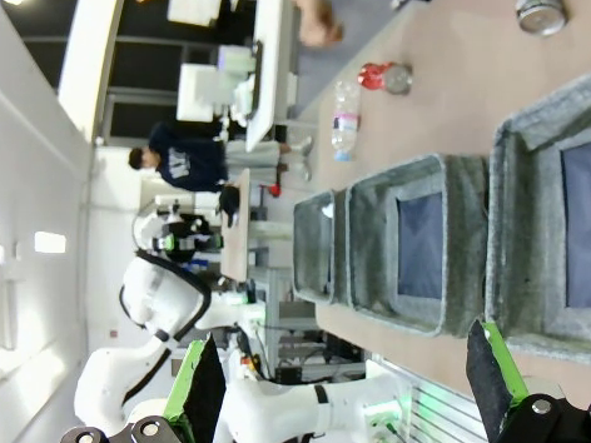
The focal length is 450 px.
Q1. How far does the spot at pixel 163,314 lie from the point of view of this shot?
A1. 960 millimeters

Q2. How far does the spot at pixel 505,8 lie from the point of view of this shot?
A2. 491 millimeters

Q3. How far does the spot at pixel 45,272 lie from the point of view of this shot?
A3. 3926 millimeters

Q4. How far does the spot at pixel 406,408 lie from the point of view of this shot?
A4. 949 millimeters

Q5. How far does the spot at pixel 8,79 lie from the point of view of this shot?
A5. 2854 millimeters

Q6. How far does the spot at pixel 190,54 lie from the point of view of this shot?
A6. 5482 millimeters

